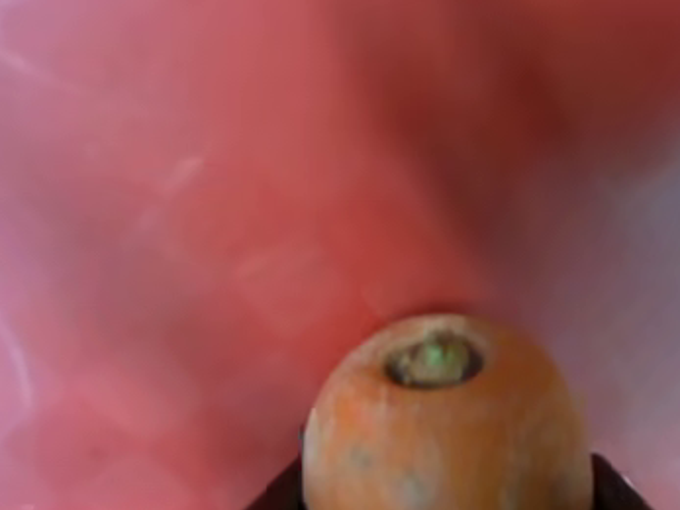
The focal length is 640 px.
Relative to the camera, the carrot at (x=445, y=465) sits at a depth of 7 cm.
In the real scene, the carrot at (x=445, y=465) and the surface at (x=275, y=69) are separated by 5 cm, point to point.
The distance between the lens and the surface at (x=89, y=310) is 9 cm.
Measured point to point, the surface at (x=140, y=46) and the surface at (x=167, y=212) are 2 cm apart.
